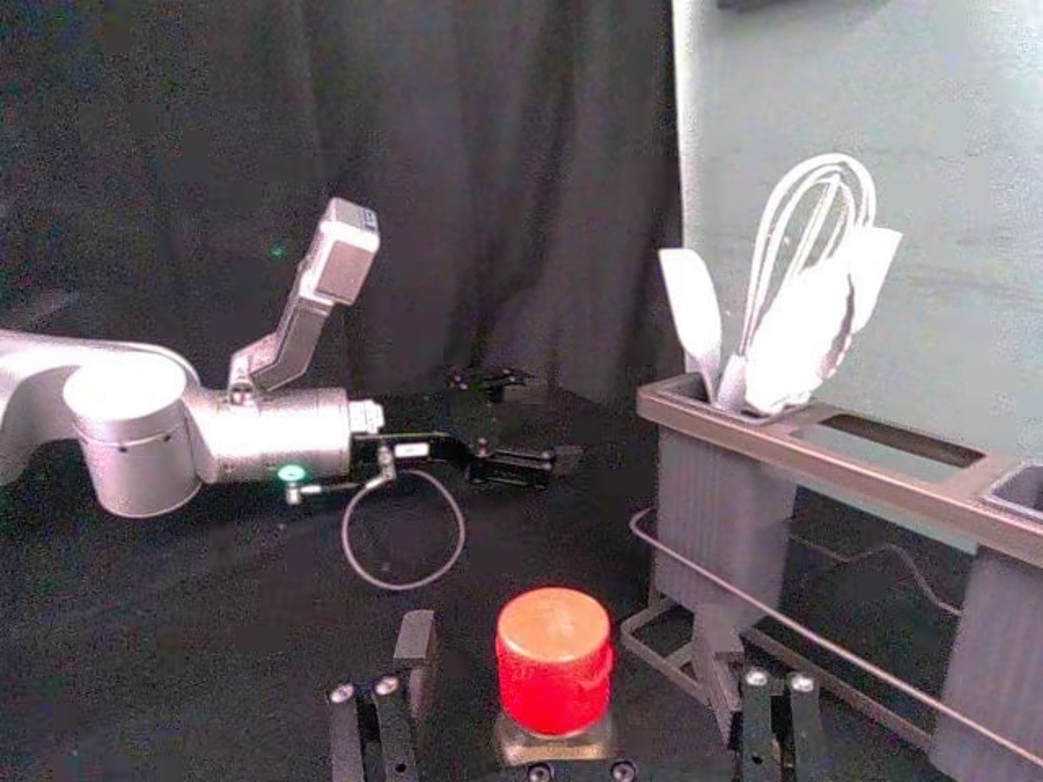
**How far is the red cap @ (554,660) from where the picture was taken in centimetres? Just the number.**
15.5

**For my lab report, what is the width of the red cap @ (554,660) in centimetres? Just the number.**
3.0

